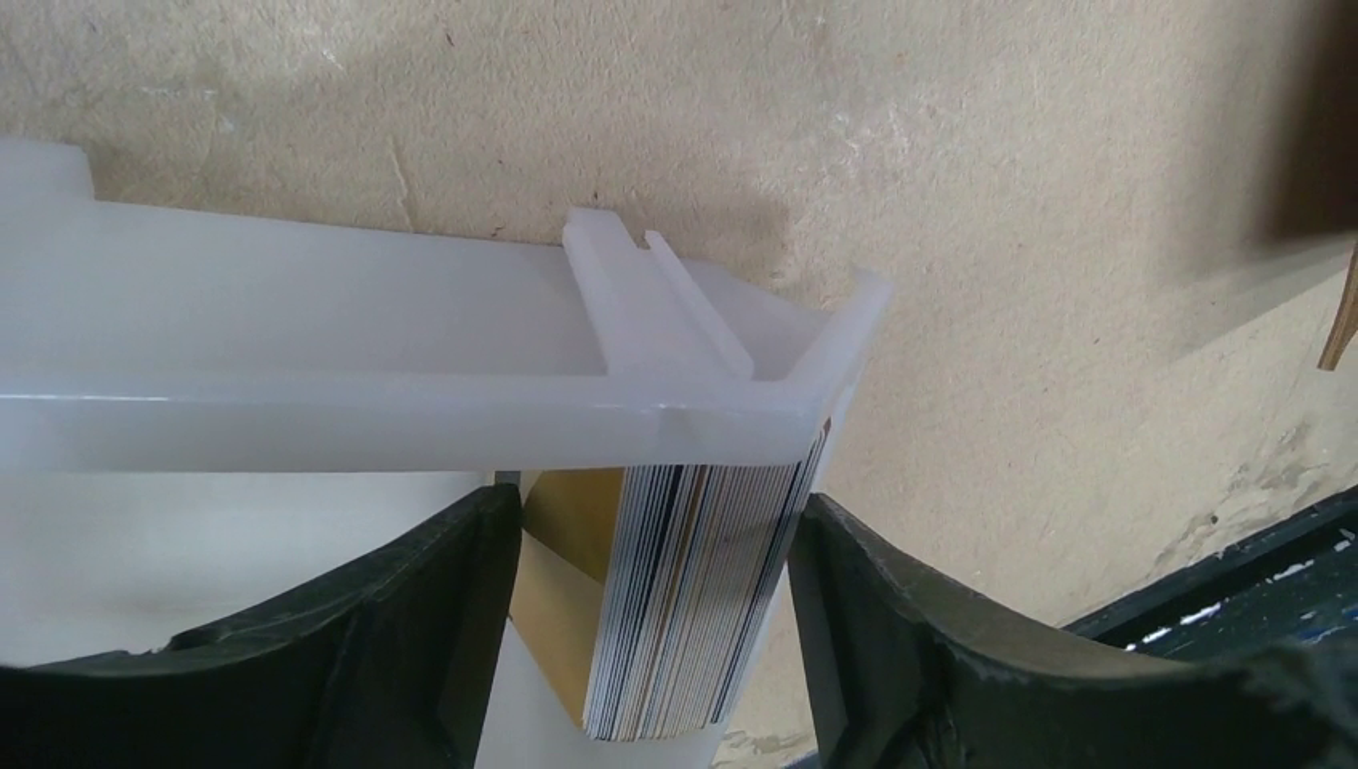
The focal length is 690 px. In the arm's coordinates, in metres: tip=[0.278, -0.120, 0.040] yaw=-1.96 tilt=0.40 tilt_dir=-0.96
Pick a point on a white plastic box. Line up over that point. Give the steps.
White plastic box: at (638, 335)
Going straight down, the gripper lands at: (652, 503)
Offset right in the picture ≈ -0.006 m
Offset up in the picture ≈ 0.052 m
Picture right, in the arm's axes = (cos(yaw), sin(yaw)) = (cos(-1.96), sin(-1.96)) = (-0.379, -0.925)
Picture up, in the arm's axes = (-sin(yaw), cos(yaw)) = (0.925, -0.379)
Move = offset right · picture right + offset up · picture up = -0.006 · (-0.379, -0.925) + 0.052 · (0.925, -0.379) = (0.050, -0.014) m
New position = tip + move = (0.278, -0.120) + (0.050, -0.014) = (0.328, -0.134) m
Length of the move = √(0.050² + (-0.014)²) = 0.052 m
Lined up to begin with (within 0.02 m)? 0.052 ≥ 0.02, so no
